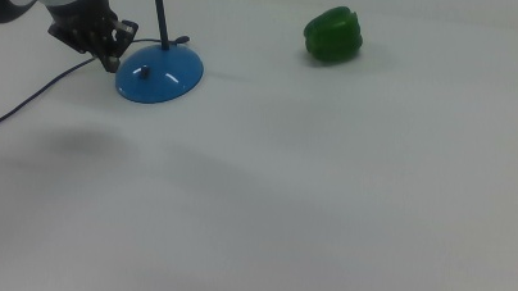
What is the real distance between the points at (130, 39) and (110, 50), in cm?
5.9
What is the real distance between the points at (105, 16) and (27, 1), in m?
0.170
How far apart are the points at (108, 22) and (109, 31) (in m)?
0.016
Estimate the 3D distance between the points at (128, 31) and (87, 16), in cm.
6.5
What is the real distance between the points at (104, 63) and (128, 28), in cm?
9.1
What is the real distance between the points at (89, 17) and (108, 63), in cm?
12.2
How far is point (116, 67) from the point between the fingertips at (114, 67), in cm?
1.5
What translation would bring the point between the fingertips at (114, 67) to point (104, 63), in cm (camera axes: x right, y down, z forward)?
-1.1, -0.6, -2.3
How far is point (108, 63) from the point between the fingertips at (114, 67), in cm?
2.7
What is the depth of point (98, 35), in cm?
100.6
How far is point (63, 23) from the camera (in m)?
0.967
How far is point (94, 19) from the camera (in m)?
0.970
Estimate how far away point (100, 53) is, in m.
1.058
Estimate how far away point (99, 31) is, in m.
1.007
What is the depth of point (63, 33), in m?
1.038
